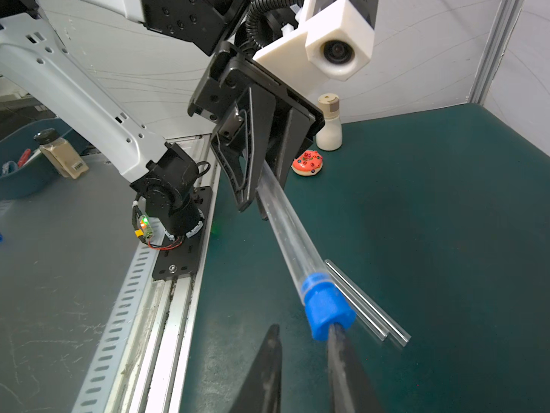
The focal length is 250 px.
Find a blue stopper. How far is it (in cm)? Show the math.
Location: (328, 310)
Edges: (307, 319), (345, 298)
Apparent size = sqrt((345 - 307)^2 + (319 - 298)^2) = 43 px
True size: about 1.6 cm
Distance from the camera = focal length * true size / apparent size = 250 * 1.6 / 43 = 9.3 cm
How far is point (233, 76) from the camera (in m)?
0.187
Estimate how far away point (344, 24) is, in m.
0.139
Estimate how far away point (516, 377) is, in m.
0.296
